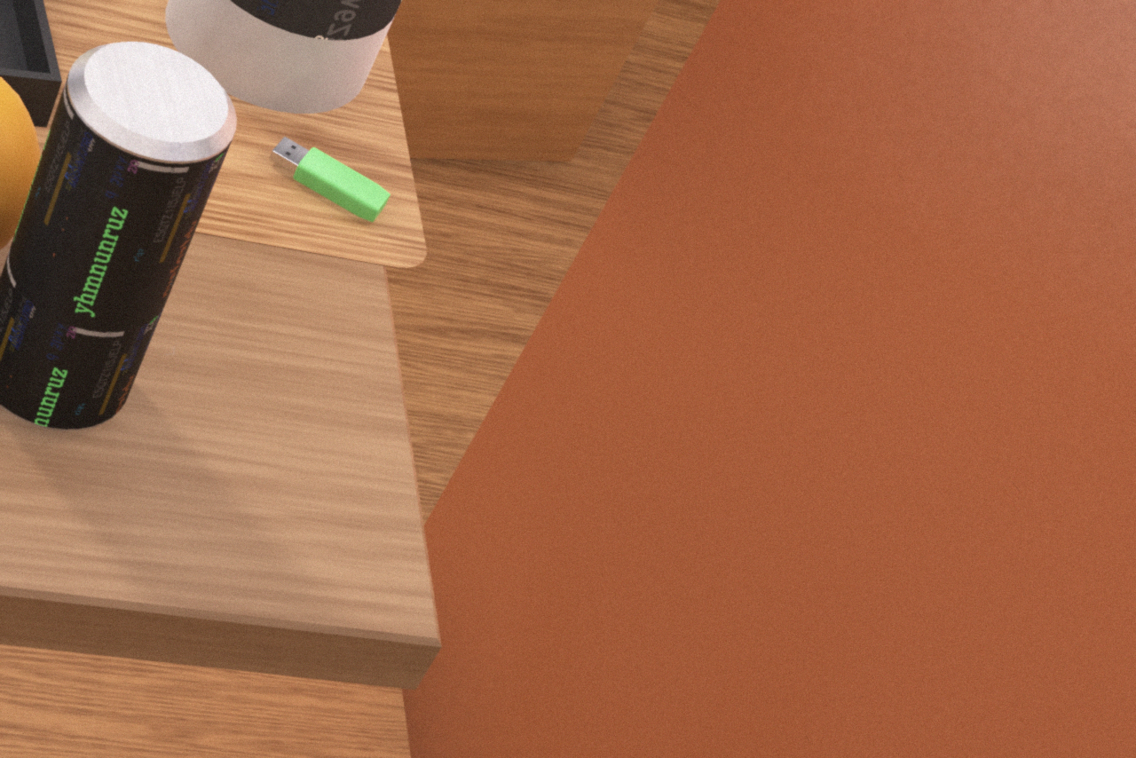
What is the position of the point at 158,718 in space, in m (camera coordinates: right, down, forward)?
(-0.299, 0.248, 1.680)

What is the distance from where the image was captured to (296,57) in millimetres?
917

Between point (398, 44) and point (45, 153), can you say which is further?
point (398, 44)

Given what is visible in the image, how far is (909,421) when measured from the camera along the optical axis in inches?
46.07

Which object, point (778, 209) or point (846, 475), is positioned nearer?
point (846, 475)

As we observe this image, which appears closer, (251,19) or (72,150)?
(72,150)

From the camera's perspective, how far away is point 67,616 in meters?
0.74

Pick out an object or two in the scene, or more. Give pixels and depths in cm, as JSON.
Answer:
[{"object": "plug", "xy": [331, 179], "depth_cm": 90.6}]

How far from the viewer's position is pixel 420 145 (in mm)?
2227

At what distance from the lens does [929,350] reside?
116.3cm

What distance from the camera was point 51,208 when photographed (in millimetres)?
712

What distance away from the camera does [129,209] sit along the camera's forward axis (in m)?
0.70

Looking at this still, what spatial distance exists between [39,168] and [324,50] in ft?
0.73

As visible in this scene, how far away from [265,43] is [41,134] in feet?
0.32

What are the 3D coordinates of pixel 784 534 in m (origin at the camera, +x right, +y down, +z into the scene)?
(0.120, 0.086, 1.271)

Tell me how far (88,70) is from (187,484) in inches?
6.14

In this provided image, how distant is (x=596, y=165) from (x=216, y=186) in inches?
58.33

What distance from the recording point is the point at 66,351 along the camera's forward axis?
0.74 meters
